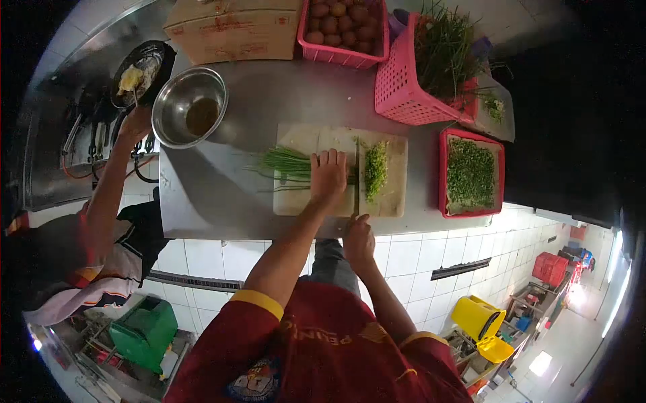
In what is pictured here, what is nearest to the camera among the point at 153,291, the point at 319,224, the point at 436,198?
the point at 319,224

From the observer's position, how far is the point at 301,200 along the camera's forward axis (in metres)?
0.504

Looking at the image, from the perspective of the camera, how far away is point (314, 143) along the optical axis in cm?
48.7

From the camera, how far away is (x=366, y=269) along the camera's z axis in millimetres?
432

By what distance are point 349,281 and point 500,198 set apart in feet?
2.291

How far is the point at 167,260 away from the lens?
117.8 cm

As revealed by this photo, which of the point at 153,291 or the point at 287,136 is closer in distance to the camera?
the point at 287,136

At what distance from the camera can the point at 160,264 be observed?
3.830 ft

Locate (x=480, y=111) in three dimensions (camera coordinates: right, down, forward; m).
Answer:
(0.523, -0.311, 0.479)

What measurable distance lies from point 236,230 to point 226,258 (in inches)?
38.39

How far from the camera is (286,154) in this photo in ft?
1.582

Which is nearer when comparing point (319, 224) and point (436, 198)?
point (319, 224)

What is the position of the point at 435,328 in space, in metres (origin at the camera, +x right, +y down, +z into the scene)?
(1.284, 1.395, 1.782)

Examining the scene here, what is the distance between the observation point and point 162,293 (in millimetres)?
1170

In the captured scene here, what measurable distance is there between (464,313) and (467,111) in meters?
2.405

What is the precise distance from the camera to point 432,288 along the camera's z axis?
1675 mm

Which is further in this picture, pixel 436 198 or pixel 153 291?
pixel 153 291

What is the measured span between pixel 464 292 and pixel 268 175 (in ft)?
8.175

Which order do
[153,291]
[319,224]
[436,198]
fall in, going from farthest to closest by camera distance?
[153,291]
[436,198]
[319,224]

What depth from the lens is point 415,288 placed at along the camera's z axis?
1.630 metres

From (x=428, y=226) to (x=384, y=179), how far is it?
214 mm

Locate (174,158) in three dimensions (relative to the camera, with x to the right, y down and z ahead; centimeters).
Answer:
(-38.9, -12.2, 43.0)

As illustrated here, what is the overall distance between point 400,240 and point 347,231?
1.155 meters
